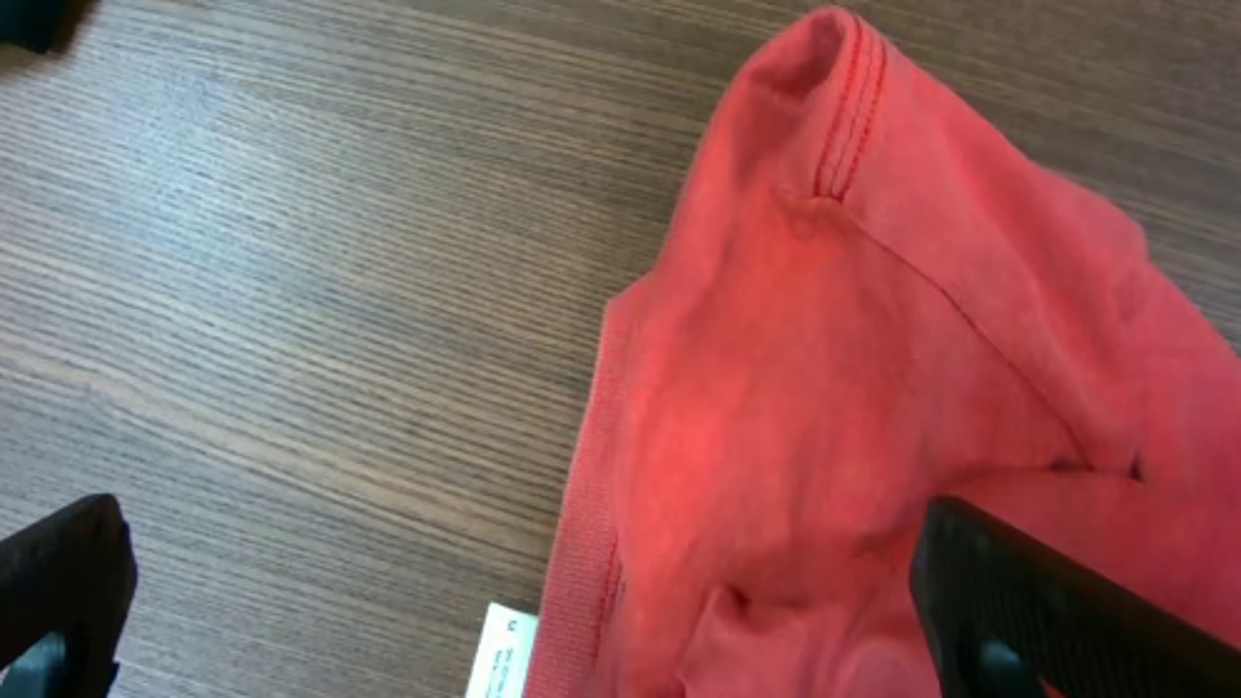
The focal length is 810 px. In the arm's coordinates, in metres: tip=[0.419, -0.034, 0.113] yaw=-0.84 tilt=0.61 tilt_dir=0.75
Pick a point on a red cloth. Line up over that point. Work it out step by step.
Red cloth: pixel (903, 335)
Going straight down, the gripper lands at: (530, 451)
Error right in the image ≈ 0.093 m
Error up in the image ≈ 0.031 m
Image right, in the arm's axes = (cos(yaw), sin(yaw)) = (cos(-0.84), sin(-0.84)) = (0.667, -0.745)
Image up, in the arm's axes = (-sin(yaw), cos(yaw)) = (0.745, 0.667)
Move = error right * image right + error up * image up = 0.093 * (0.667, -0.745) + 0.031 * (0.745, 0.667) = (0.085, -0.049) m
Target = tip + move = (0.419, -0.034) + (0.085, -0.049) = (0.504, -0.083) m
Distance to move = sqrt(0.085^2 + (-0.049)^2) = 0.098 m
Lined up to begin with (within 0.02 m)? 0.098 >= 0.02, so no
